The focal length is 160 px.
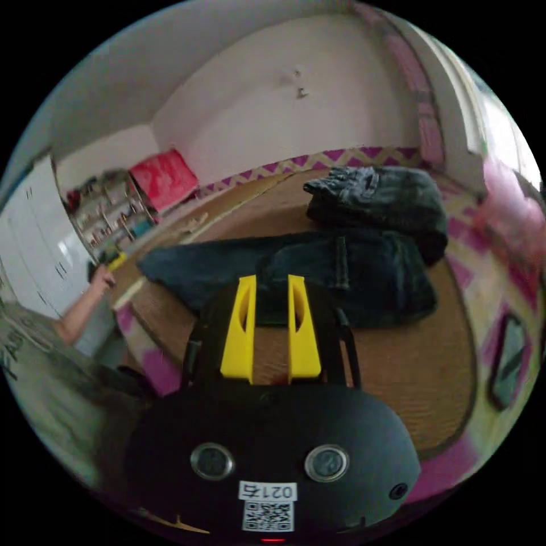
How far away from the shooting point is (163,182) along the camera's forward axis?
2.244 m

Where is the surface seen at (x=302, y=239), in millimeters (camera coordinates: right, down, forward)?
(85, -119, 497)

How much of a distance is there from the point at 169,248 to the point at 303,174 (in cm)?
152.9

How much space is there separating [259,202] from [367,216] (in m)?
0.853

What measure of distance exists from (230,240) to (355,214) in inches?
19.77

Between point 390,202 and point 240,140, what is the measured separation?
249.2 centimetres

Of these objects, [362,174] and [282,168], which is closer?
[362,174]

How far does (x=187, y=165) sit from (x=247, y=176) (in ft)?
4.724

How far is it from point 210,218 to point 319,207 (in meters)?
0.920

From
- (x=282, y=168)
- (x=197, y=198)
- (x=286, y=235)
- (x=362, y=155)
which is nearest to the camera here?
(x=286, y=235)

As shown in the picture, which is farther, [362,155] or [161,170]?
[161,170]

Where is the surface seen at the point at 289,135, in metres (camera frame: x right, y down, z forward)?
(0.183, -1.809, 1.576)

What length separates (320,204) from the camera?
491mm

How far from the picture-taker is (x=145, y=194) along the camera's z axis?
2.081m

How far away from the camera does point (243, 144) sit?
1884 millimetres

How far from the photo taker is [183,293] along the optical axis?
43.8 cm

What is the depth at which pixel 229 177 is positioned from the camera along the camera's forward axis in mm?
2386

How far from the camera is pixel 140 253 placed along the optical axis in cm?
112.2

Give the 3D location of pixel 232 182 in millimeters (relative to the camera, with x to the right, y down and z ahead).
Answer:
(-730, -1622, 2442)

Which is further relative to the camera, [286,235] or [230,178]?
[230,178]

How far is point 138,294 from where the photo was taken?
0.584 metres

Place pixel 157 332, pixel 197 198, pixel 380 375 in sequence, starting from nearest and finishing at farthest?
pixel 380 375 → pixel 157 332 → pixel 197 198

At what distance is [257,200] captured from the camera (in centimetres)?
114.2
